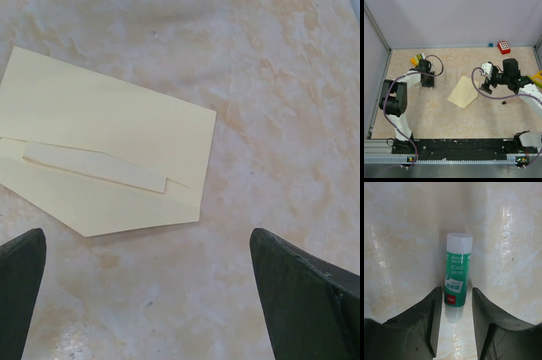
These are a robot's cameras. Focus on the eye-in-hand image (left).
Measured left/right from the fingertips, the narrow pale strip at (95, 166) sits 5.6 centimeters to the left.
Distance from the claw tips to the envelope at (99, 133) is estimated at 21.4 centimeters.
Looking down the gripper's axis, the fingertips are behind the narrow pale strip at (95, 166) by 15.3 centimeters.
